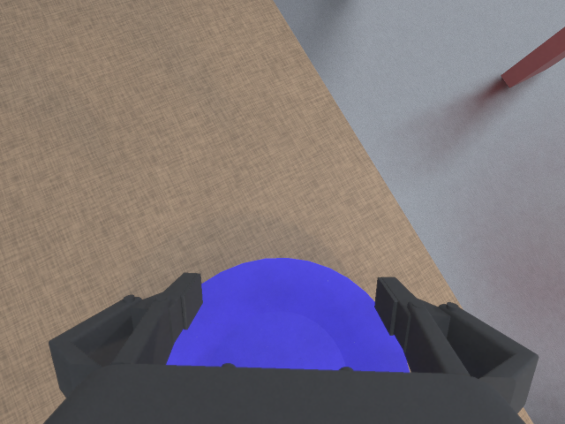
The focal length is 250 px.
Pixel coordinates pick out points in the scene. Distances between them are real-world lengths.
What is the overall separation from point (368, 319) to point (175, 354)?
149 millimetres

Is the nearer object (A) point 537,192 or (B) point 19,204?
(B) point 19,204

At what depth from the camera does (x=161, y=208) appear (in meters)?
0.218

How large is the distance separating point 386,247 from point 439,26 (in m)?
1.500

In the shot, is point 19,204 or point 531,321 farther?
point 531,321

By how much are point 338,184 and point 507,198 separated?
121.9 cm

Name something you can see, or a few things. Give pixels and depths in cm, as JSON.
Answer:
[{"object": "plate", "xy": [287, 321], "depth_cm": 20.7}]

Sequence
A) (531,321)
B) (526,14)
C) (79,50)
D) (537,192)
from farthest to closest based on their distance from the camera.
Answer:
1. (526,14)
2. (537,192)
3. (531,321)
4. (79,50)

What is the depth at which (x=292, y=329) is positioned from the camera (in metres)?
0.207

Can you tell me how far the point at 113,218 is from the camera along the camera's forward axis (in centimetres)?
21.3

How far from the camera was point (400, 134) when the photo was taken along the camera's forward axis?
1.071 m

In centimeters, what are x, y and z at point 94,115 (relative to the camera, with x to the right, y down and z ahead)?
(-17.1, -8.7, 22.8)

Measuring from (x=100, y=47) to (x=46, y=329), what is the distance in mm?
252

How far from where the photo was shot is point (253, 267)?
7.71 inches

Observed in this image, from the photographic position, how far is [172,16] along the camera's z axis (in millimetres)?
257

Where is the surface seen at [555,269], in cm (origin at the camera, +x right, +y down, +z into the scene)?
(111.1, 23.5, 102.5)

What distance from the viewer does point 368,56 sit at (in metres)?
1.132

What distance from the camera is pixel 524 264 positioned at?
1.015 m
